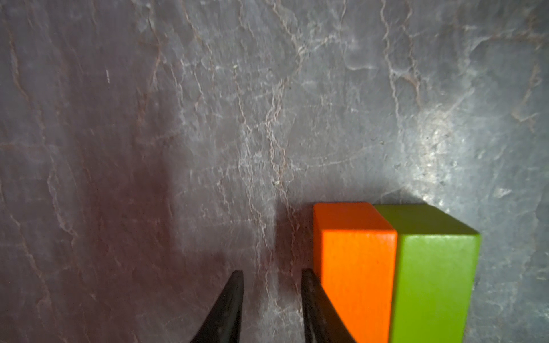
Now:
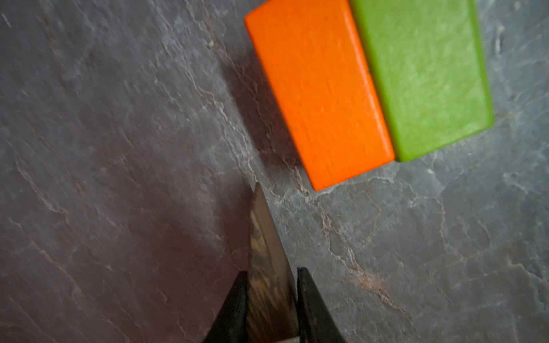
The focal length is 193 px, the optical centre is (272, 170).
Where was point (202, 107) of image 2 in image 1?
[248, 219]
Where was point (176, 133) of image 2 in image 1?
[216, 225]
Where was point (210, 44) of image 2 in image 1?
[276, 182]
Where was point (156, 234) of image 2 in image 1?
[156, 289]
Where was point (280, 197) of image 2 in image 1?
[281, 309]
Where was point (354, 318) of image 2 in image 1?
out of view
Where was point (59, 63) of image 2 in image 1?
[139, 129]
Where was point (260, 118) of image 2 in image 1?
[291, 249]
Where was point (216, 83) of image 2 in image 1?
[267, 209]
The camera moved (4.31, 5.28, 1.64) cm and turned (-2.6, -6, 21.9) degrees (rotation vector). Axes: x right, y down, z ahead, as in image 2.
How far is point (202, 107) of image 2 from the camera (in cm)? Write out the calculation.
Same point in image 1: (248, 219)
Lens distortion: small
Corrected for the turn = (248, 219) rotated by (2.6, 6, -21.9) degrees = (286, 211)
Disparity in y = 211 - 107 = 104 px
Pixels from centre = 211 - 170 = 41 px
Depth = (focal length · move down - pixels from centre · move ahead) / disparity = (193 · 5.28 - 41 · 1.64) / 104 = (1019.04 - 67.24) / 104 = 951.8 / 104 = 9.2 cm
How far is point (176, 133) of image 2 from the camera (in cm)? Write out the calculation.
Same point in image 1: (216, 225)
Lens distortion: small
Corrected for the turn = (216, 225) rotated by (2.6, 6, -21.9) degrees = (259, 227)
Disparity in y = 227 - 133 = 94 px
Pixels from centre = 227 - 170 = 57 px
Depth = (focal length · move down - pixels from centre · move ahead) / disparity = (193 · 5.28 - 57 · 1.64) / 94 = (1019.04 - 93.48) / 94 = 925.56 / 94 = 9.8 cm
